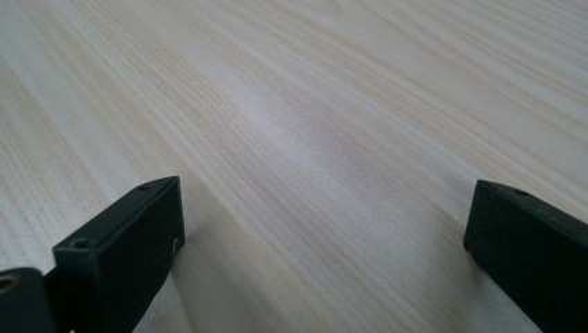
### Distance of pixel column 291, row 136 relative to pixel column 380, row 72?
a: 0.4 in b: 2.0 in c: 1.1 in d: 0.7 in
b

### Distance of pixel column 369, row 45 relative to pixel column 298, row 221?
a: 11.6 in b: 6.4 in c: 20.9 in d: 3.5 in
d

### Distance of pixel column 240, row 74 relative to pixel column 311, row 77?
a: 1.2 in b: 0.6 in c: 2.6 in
a

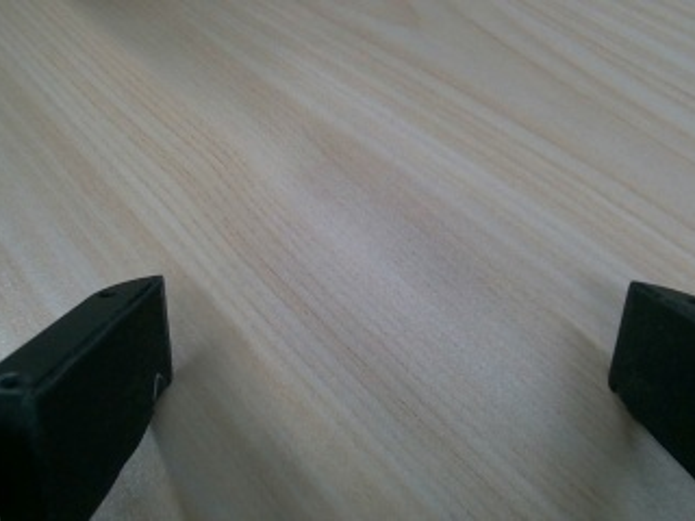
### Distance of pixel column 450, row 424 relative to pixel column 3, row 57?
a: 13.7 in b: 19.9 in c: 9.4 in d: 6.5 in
d

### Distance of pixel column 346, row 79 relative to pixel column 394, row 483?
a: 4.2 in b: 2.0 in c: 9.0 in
a

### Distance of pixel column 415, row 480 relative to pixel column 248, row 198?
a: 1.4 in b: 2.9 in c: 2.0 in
b

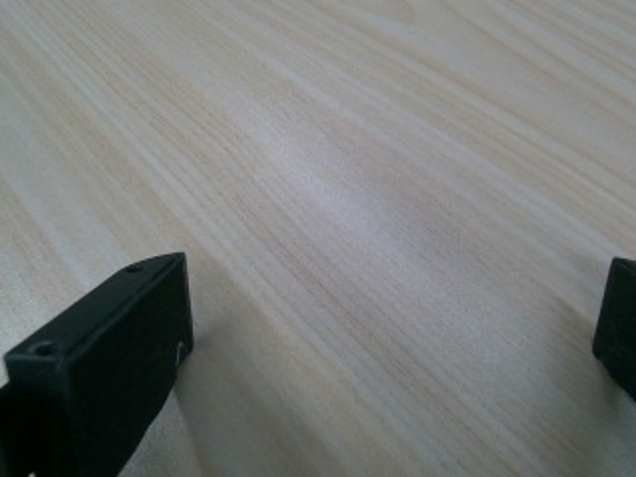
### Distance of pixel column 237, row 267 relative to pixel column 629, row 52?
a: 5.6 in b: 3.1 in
a

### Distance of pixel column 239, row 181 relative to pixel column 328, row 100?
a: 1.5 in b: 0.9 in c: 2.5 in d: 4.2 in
a

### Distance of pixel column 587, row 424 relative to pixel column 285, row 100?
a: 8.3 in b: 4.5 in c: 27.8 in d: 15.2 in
b

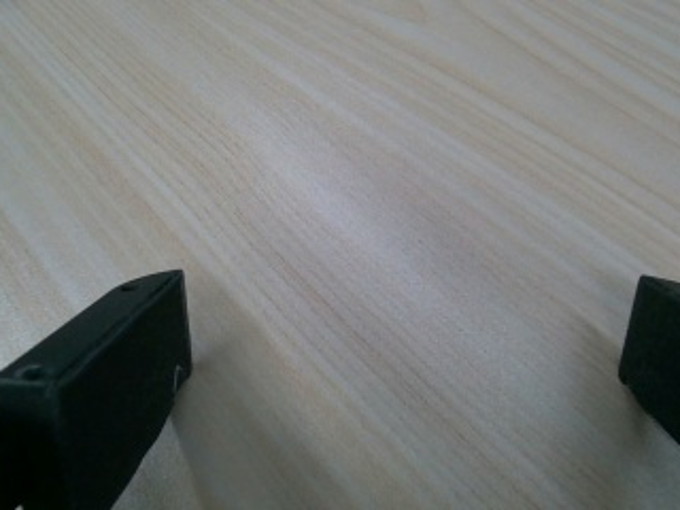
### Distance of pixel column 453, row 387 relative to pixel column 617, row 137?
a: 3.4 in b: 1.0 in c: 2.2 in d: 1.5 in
a

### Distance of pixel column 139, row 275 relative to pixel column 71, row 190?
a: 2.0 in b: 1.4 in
b

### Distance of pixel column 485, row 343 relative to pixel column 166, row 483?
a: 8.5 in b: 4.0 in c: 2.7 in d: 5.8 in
c

